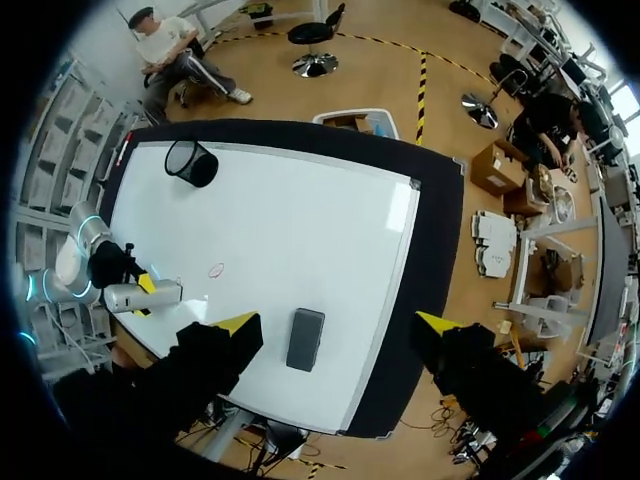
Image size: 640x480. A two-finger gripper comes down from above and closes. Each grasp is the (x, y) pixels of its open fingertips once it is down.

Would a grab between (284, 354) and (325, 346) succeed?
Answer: Yes

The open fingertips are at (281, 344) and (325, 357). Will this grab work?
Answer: Yes

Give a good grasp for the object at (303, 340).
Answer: [[287, 332], [325, 340]]

